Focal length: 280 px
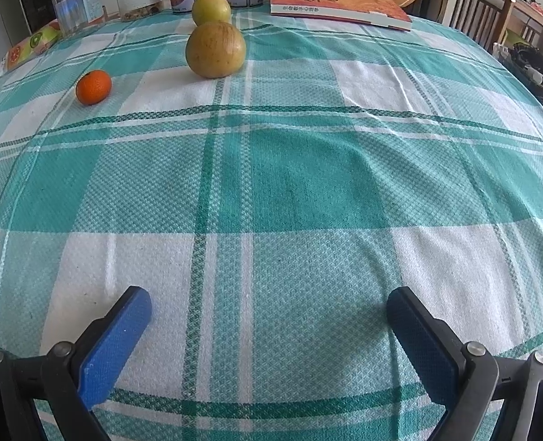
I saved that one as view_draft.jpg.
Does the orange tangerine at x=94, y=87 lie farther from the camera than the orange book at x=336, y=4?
no
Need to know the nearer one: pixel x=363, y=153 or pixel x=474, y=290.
pixel x=474, y=290
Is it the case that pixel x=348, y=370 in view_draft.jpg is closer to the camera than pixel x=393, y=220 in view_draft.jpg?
yes
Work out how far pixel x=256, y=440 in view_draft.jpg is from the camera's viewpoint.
around 8.2cm
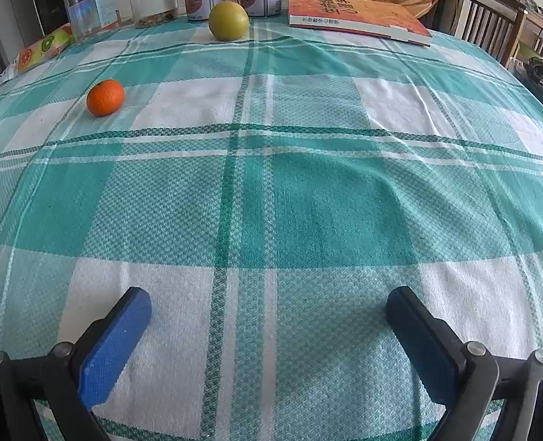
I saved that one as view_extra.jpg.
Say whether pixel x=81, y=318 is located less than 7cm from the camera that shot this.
no
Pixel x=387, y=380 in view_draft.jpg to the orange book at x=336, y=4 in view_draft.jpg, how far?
around 41.3cm
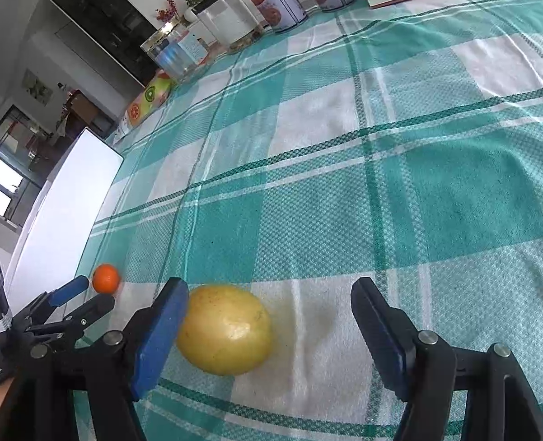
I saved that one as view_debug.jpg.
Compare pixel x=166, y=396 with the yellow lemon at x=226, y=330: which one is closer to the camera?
the yellow lemon at x=226, y=330
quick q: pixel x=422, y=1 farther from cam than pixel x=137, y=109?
no
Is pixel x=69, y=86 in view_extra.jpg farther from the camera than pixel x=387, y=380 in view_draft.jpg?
yes
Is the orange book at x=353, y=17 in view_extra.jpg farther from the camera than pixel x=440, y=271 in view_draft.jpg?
yes
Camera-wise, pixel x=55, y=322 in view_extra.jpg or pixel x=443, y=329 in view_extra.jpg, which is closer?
pixel x=443, y=329 in view_extra.jpg
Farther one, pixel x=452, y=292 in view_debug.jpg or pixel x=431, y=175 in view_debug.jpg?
pixel x=431, y=175 in view_debug.jpg
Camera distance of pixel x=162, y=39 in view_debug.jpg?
around 40.3cm
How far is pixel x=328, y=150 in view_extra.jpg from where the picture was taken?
around 16.5cm
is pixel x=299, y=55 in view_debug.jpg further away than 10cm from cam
yes
